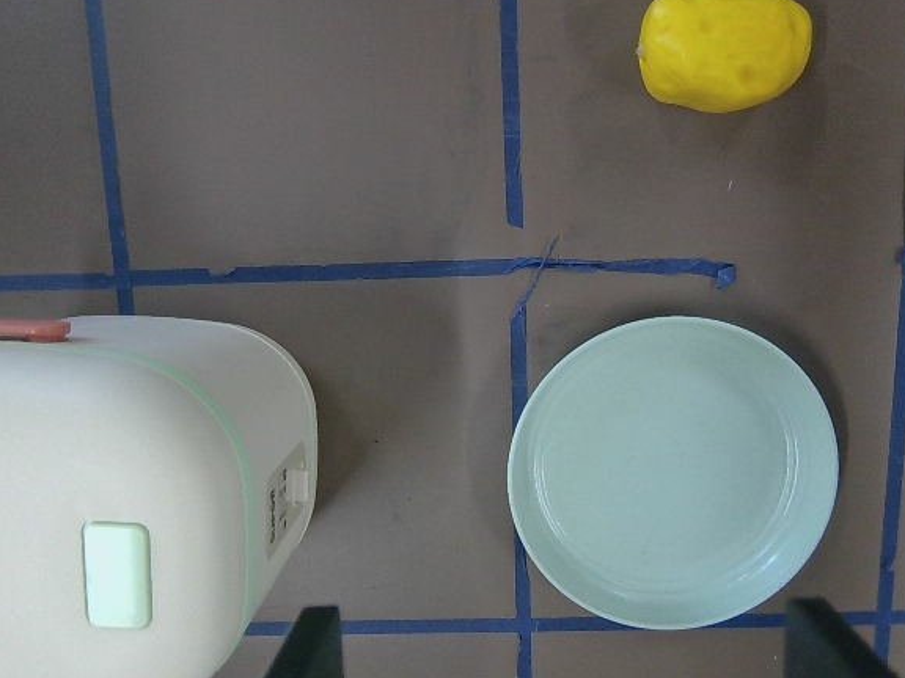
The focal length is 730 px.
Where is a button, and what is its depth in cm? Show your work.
Location: (115, 546)
Edges: (85, 575), (150, 575)
Size in the image = 150 - 85 = 65 px
Physical size ~ 2.5 cm
Depth = focal length * physical size / size in the image = 730 * 2.5 / 65 = 28.1 cm
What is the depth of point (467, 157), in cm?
43.3
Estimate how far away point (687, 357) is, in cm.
44.2
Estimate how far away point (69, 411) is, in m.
0.28
